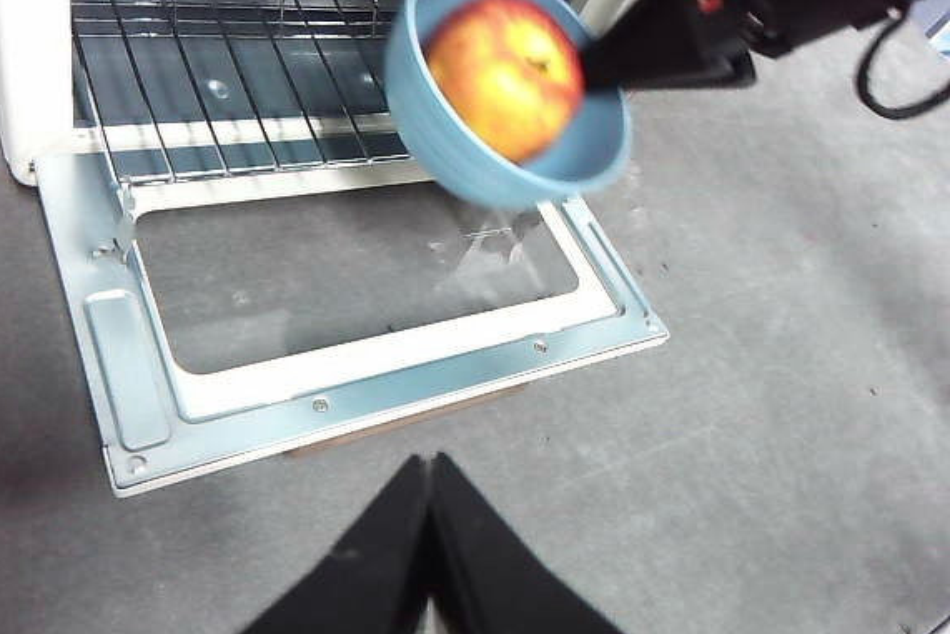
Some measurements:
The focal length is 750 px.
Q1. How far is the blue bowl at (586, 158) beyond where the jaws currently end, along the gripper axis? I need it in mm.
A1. ~276 millimetres

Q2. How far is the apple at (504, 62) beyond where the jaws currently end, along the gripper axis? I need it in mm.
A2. ~250 millimetres

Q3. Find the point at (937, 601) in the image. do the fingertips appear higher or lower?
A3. higher

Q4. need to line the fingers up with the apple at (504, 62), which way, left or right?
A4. right

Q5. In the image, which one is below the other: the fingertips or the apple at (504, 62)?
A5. the fingertips

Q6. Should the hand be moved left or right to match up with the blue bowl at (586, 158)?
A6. right

